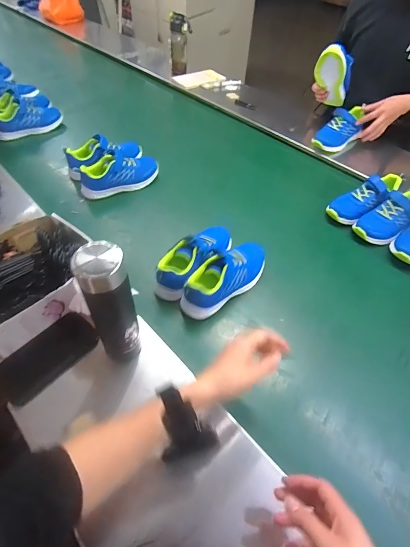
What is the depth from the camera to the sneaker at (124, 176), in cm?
83.8
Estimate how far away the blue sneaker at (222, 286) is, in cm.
63.5
